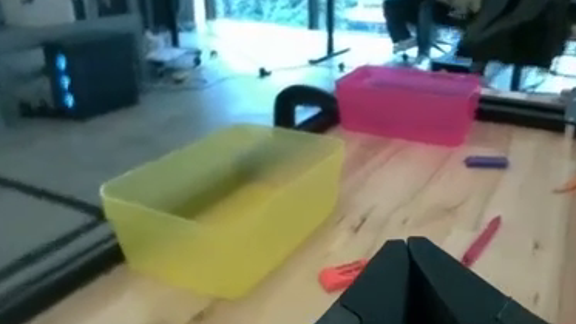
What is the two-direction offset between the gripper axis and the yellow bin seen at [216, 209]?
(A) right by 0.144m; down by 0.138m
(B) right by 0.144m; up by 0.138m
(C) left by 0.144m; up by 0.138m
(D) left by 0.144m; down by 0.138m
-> D
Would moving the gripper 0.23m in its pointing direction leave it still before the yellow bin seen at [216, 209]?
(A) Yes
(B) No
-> A
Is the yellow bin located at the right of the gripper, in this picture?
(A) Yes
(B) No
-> B
